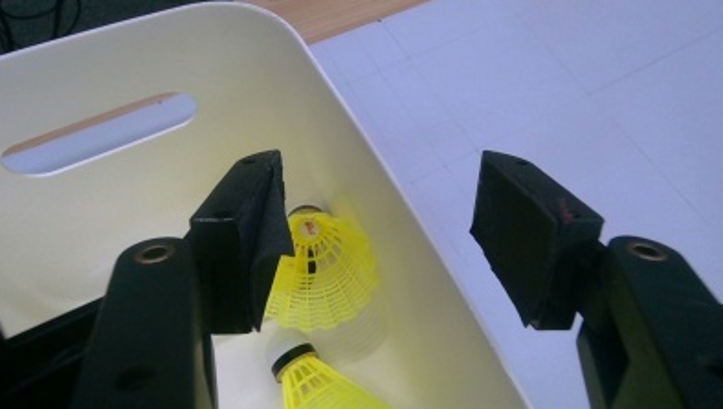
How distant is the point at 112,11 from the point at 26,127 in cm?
134.4

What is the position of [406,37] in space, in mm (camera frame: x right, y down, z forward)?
(40, -148, 353)

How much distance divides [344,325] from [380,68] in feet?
0.697

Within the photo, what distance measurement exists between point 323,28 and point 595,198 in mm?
277

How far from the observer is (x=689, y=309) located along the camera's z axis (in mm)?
60

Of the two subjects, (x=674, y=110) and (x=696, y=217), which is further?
(x=674, y=110)

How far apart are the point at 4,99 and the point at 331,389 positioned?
0.624ft

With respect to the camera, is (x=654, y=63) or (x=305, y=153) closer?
(x=305, y=153)

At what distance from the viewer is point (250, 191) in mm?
88

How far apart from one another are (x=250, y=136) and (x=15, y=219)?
0.120m

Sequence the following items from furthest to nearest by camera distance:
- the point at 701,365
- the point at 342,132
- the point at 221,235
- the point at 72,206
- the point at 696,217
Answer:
the point at 696,217 > the point at 72,206 > the point at 342,132 > the point at 221,235 > the point at 701,365

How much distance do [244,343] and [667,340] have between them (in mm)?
232

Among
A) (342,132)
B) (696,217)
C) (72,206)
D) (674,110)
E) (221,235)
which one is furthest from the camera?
(674,110)

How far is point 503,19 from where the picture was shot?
0.368 meters

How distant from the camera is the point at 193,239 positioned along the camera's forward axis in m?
0.077

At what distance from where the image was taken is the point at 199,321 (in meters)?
0.061

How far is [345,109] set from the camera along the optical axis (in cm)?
13.8

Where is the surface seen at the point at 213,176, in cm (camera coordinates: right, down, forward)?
(-9.0, -1.7, 24.2)

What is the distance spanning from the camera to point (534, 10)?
37.6 centimetres

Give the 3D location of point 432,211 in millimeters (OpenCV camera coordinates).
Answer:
(51, 5, 290)

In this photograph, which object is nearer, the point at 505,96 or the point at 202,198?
the point at 202,198

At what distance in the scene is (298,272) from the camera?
0.230 meters

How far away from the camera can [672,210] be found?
30.1 centimetres
